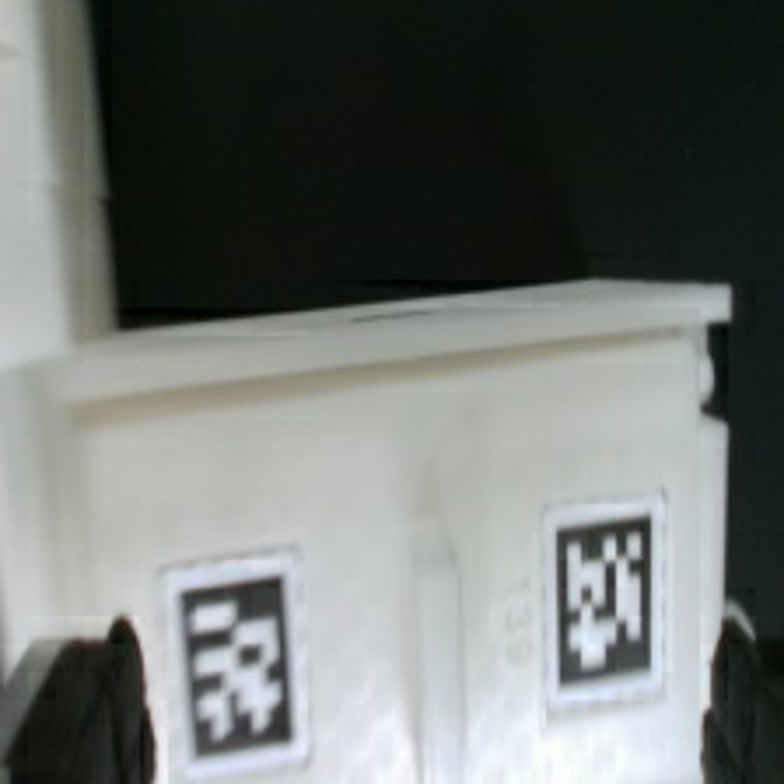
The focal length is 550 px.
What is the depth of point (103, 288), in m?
0.15
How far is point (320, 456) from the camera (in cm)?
10.8
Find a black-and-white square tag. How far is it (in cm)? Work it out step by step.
Location: (603, 558)
Edges: (549, 604), (664, 602)
Apparent size = √((664 - 549)² + (604 - 602)²) = 115 px
Actual size ≈ 2.5 cm
Depth = focal length × actual size / apparent size = 550 × 2.5 / 115 = 12.0 cm
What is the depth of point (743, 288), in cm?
17.3
